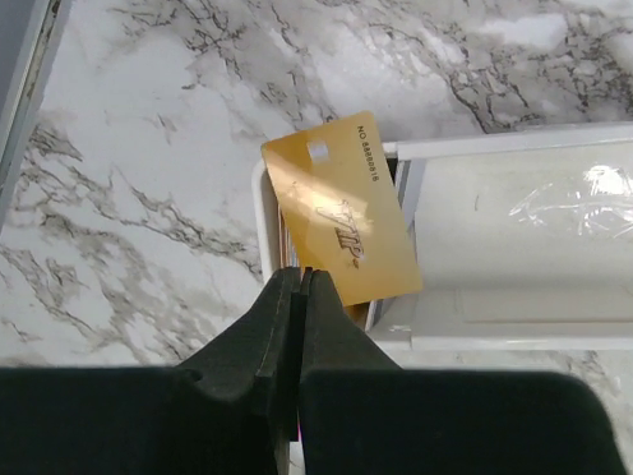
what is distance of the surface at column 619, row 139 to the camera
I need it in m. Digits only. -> 0.189
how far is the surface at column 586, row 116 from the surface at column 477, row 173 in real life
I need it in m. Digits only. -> 0.060
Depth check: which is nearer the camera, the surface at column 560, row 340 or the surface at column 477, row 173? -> surface at column 560, row 340
